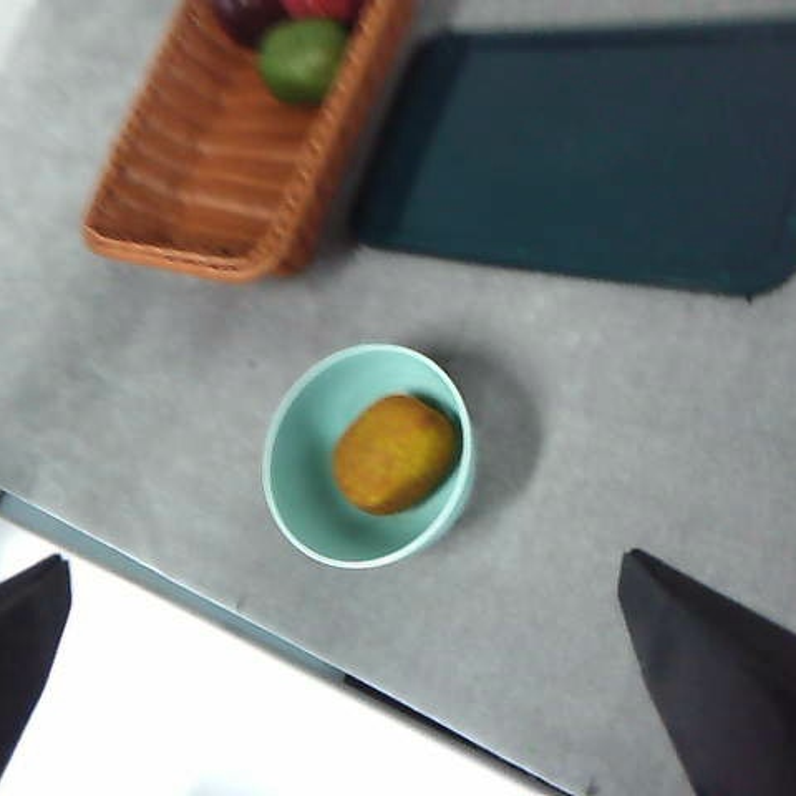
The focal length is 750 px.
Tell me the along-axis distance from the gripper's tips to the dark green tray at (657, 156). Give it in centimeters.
32.8 centimeters.
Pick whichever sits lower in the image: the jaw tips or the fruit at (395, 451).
The jaw tips are lower in the image.
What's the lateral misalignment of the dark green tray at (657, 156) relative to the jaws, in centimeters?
Should be 17.1 centimeters to the right.
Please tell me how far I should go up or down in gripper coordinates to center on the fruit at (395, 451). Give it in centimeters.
You'd move 9.9 centimeters down.
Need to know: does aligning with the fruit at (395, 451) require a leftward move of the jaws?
no
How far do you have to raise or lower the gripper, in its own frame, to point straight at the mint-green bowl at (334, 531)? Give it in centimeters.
Move 15.1 centimeters down.
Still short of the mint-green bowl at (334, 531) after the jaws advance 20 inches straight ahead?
no
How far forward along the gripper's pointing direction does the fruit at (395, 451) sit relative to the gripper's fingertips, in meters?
I'd say 0.255 meters.
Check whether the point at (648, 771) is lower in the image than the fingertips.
Yes.
